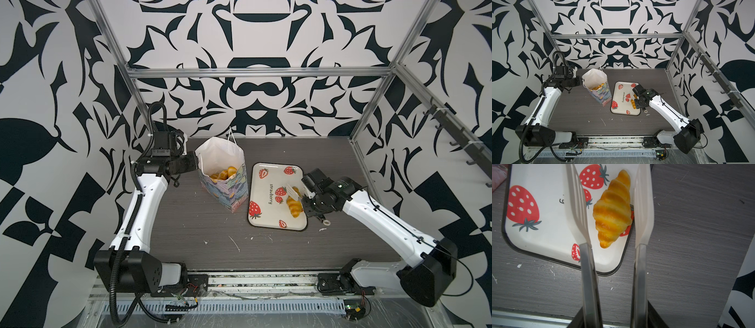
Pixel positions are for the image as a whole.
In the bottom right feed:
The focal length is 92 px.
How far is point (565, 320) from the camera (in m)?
0.258
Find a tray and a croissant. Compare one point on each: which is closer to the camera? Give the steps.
Tray: pixel (546, 243), depth ≈ 21.4 cm
Croissant: pixel (613, 210), depth ≈ 16.7 cm
Depths: 16.7 < 21.4
Closer: croissant
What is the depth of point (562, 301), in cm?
24.9
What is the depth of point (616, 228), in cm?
17.9
